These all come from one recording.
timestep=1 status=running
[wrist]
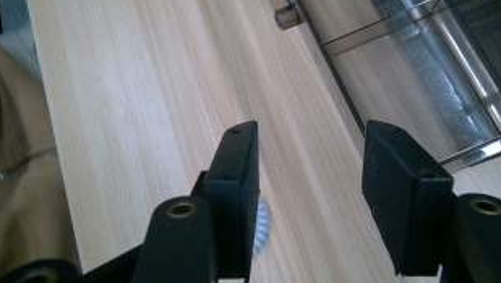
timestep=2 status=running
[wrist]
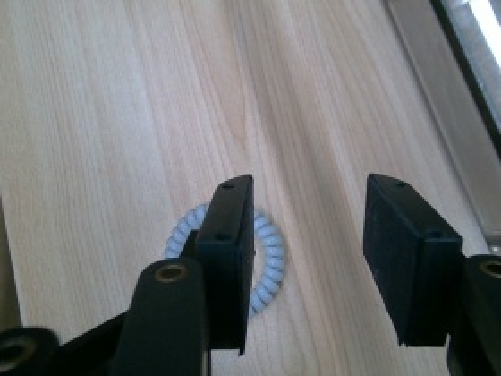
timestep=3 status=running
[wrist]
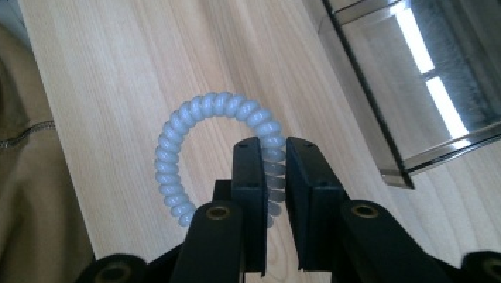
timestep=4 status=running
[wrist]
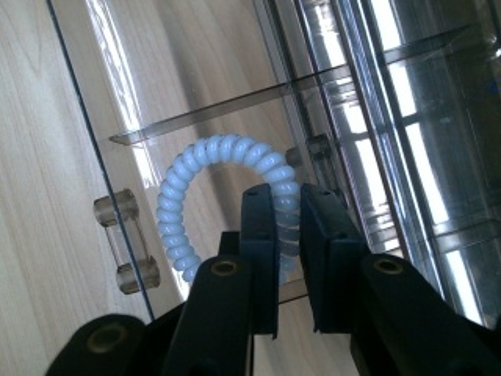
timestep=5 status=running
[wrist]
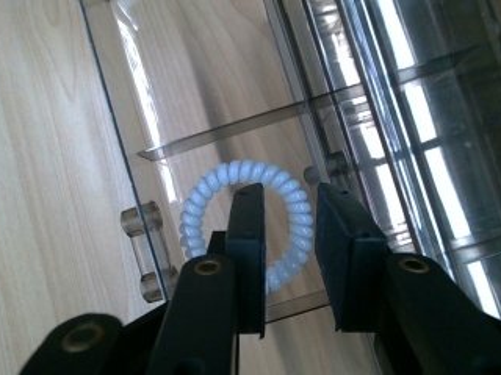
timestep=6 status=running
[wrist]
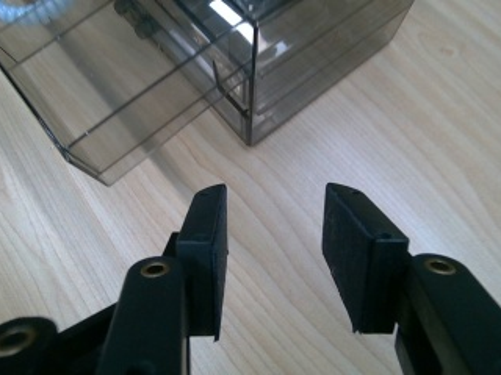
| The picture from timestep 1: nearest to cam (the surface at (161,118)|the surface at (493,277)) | surface at (493,277) |
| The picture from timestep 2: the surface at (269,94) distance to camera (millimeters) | 180 |
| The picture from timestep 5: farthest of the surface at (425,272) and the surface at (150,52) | surface at (150,52) |
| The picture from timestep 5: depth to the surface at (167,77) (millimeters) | 212 |
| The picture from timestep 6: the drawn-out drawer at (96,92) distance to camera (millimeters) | 229 |
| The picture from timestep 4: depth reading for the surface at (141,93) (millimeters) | 199 |
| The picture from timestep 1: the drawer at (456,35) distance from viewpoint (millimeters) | 245 |
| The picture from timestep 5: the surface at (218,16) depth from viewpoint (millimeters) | 214 |
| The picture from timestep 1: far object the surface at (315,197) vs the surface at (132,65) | surface at (132,65) |
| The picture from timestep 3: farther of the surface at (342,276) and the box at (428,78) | box at (428,78) |
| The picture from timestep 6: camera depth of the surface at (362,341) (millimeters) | 188 |
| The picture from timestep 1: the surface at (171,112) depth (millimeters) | 258 |
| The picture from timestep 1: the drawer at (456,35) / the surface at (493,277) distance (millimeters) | 248 |
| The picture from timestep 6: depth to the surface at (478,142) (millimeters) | 225 |
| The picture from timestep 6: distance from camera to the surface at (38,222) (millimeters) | 202 |
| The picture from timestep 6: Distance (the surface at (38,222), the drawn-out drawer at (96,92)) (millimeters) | 93 |
